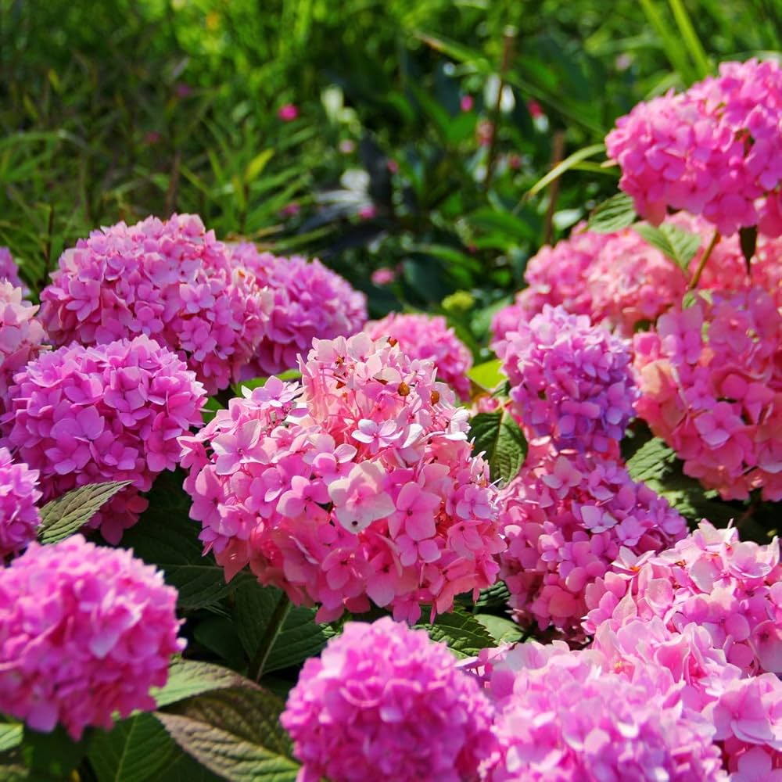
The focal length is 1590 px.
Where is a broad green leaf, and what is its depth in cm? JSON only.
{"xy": [195, 681], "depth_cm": 74.5}
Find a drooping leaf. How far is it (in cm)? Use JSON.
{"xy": [75, 509], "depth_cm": 81.2}
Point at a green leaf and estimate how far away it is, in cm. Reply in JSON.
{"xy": [178, 547], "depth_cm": 87.8}
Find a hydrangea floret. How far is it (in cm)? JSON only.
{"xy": [347, 484], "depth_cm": 75.4}
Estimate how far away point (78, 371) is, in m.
0.85
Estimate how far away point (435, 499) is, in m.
0.77
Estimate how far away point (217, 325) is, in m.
0.94
